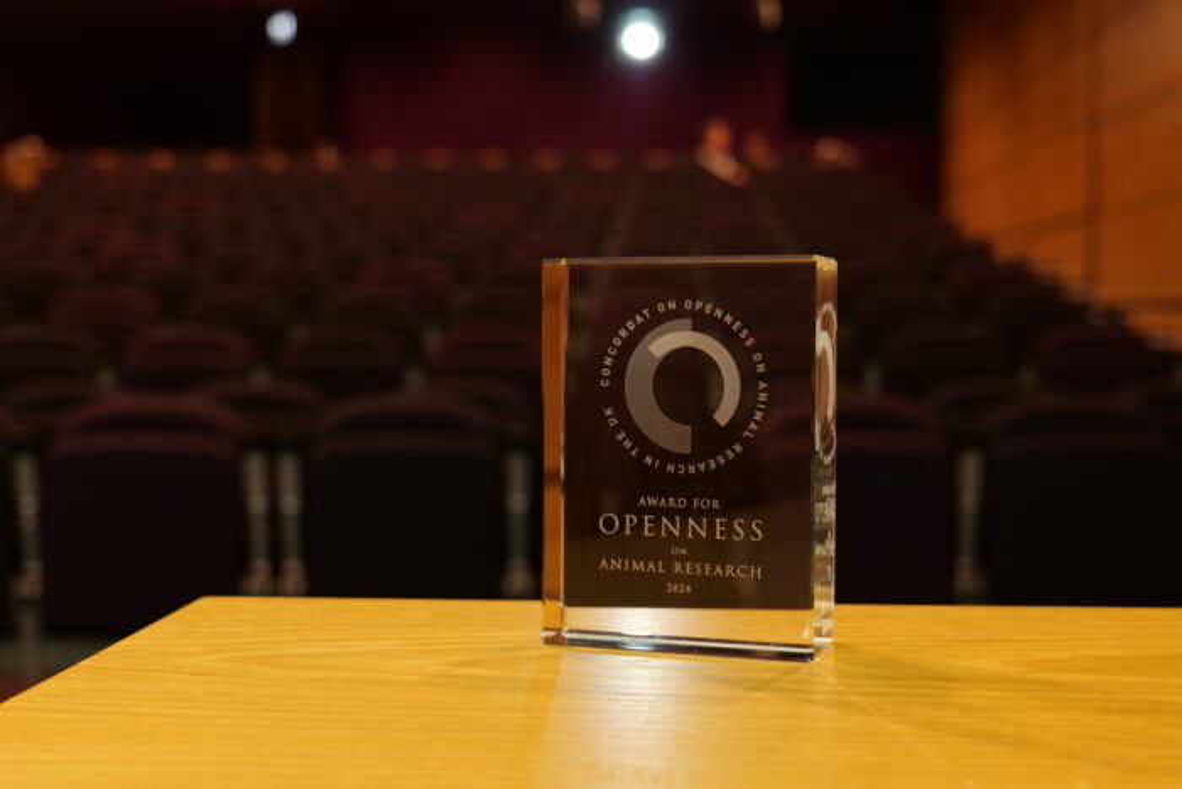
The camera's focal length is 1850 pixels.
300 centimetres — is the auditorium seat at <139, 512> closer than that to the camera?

no

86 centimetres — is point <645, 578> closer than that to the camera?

no

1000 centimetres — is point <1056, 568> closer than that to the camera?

yes

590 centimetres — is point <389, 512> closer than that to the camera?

yes

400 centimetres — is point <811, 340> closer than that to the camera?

yes

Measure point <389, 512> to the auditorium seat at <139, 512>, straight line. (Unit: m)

approx. 0.638 metres

